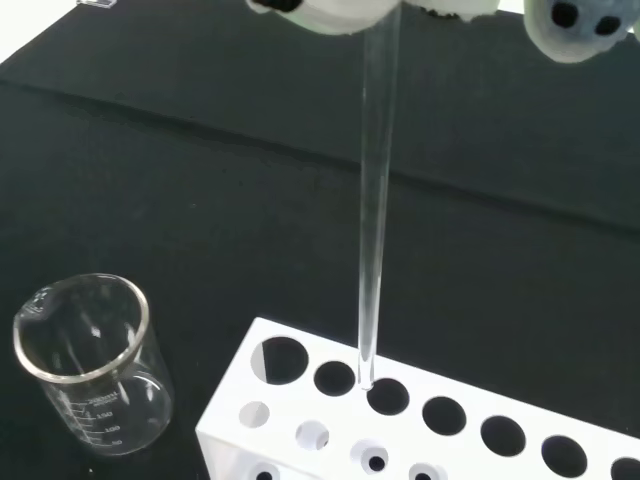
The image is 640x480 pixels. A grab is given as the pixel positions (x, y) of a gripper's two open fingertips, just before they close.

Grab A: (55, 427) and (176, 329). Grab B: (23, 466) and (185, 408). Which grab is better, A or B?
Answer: A

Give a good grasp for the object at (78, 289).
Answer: [[15, 393], [171, 315]]

